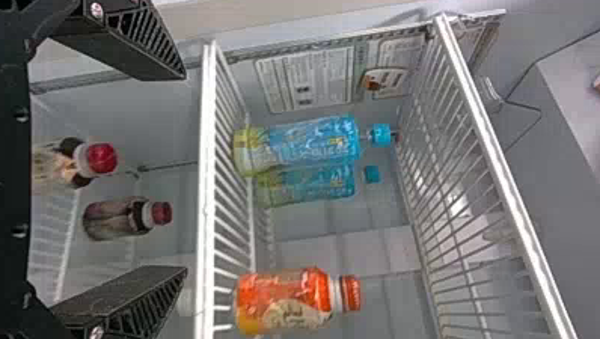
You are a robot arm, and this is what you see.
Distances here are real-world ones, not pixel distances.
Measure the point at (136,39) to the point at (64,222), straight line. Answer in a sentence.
It's about 19.1 inches.

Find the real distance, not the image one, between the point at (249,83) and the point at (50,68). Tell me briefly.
Approximately 10.4 inches.

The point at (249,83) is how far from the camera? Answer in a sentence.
It's 19.8 inches away.

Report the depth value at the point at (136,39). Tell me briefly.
Approximately 5.1 inches.

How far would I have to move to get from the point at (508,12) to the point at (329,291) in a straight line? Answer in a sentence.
That's roughly 16.7 inches.

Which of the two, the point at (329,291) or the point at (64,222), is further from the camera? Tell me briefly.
The point at (64,222), I'd say.

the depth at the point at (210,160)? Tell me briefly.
Looks like 13.0 inches.

